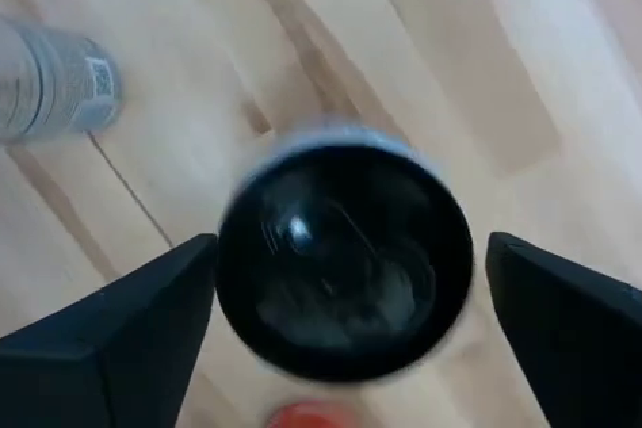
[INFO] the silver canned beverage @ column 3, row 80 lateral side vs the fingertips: left
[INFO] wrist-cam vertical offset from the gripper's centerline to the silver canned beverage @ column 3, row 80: up 3.8cm
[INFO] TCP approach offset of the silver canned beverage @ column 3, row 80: 4.8cm
